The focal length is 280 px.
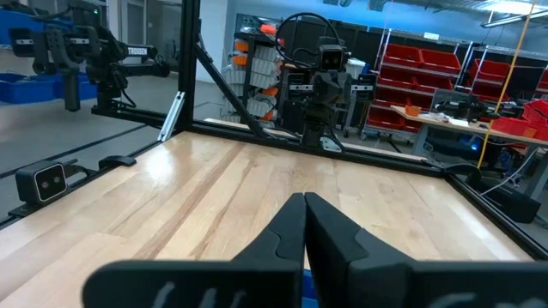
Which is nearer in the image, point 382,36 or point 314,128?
point 314,128

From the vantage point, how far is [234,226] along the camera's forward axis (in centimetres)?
39.7

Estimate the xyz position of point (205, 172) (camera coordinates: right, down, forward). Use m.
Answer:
(-0.134, 0.037, 0.546)

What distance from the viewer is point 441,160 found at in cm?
282.5

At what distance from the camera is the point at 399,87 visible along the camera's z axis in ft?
11.768

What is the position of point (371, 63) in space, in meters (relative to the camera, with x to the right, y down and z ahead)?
(1.312, -1.214, 3.731)

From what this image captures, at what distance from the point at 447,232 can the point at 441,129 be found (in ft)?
8.988

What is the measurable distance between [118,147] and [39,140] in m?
0.720

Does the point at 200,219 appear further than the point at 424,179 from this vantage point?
No

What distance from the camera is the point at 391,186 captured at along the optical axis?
61.9 cm

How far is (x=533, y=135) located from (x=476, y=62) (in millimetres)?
1878

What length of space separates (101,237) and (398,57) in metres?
3.963

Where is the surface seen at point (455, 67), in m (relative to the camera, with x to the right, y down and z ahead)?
(2.327, -1.111, 3.525)

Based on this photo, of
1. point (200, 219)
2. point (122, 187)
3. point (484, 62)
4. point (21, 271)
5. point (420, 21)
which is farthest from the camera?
point (420, 21)

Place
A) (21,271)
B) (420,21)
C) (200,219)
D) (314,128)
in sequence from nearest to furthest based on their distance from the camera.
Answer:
(21,271)
(200,219)
(314,128)
(420,21)

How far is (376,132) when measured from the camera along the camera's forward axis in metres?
3.850

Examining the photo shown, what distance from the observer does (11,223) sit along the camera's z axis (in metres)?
0.336

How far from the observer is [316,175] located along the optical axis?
0.614 meters

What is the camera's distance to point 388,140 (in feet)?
12.670

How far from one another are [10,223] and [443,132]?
3232 mm

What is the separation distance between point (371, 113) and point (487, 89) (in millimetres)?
1469

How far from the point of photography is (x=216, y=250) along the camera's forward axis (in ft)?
1.137

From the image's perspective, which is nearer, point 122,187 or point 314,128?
point 122,187
